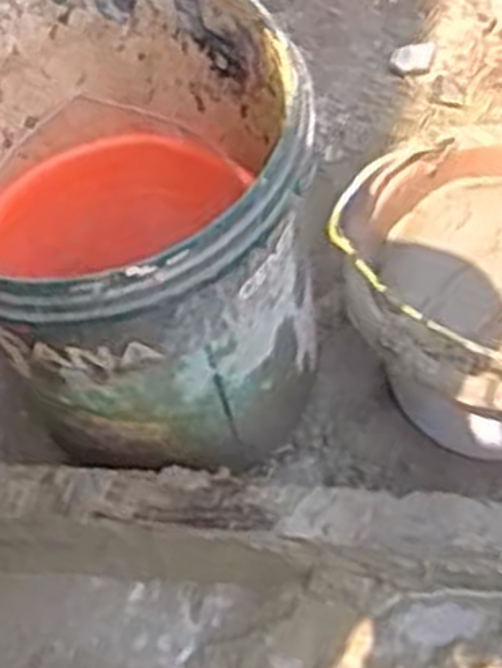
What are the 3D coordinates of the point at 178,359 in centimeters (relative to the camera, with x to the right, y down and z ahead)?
(-5.2, 1.8, 83.9)

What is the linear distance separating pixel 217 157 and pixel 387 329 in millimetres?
212

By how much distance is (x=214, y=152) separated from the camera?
3.194 ft

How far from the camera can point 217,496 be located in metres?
0.897

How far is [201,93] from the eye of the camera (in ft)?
3.130

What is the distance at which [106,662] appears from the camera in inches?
36.93

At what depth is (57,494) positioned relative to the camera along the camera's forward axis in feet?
2.963

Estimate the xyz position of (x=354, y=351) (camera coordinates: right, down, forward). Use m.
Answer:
(0.097, 0.016, 1.082)

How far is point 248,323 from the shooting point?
853mm

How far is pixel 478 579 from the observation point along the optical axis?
0.885 meters

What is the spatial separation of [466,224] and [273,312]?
0.759 ft

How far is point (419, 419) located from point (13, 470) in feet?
1.191

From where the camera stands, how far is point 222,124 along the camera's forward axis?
96.0 centimetres

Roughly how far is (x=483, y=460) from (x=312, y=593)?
218 mm

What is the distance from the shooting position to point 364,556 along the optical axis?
885 mm

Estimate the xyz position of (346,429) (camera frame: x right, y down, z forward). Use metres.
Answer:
(0.087, 0.086, 1.060)
